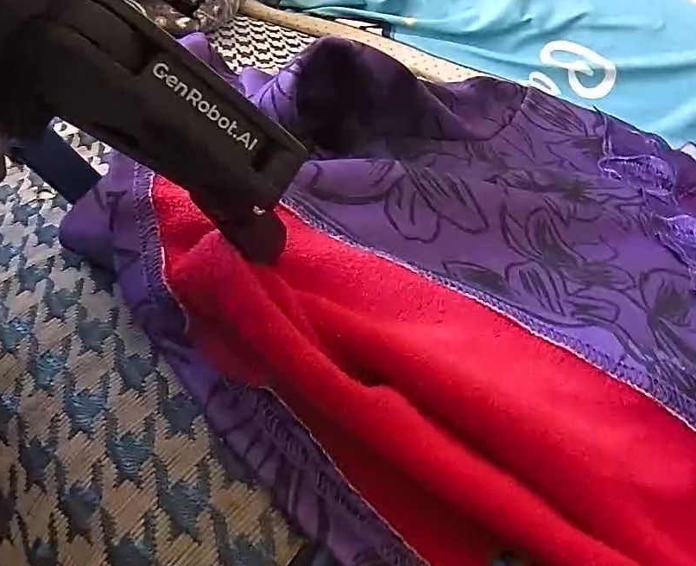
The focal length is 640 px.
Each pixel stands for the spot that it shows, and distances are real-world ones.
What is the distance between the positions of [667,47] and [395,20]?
0.27 metres

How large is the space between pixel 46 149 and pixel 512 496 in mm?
229

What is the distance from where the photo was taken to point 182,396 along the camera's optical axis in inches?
7.65

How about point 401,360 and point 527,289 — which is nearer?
point 401,360

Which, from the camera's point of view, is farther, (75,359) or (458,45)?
(458,45)

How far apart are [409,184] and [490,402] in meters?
0.15

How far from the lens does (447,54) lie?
0.61 m

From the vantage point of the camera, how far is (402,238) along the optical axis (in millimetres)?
285

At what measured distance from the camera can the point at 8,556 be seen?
0.17 metres

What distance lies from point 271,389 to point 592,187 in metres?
0.30

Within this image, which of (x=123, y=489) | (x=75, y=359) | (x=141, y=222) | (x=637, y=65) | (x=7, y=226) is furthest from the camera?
(x=637, y=65)

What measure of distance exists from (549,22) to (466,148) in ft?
0.84

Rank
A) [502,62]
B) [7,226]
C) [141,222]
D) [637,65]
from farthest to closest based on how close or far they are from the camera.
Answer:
[502,62] > [637,65] > [7,226] > [141,222]

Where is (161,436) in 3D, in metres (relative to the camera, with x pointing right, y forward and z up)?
(-0.056, 0.182, -0.044)

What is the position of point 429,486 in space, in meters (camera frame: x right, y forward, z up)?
(0.021, 0.157, -0.052)

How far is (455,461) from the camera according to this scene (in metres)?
0.16

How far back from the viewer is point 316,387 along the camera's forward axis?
17.5cm

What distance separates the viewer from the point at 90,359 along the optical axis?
0.20 metres

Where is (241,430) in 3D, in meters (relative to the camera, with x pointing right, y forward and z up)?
(-0.031, 0.181, -0.042)

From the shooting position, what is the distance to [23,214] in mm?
270

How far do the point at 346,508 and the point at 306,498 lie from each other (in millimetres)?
12

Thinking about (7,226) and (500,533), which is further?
(7,226)

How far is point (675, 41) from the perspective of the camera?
0.51 metres
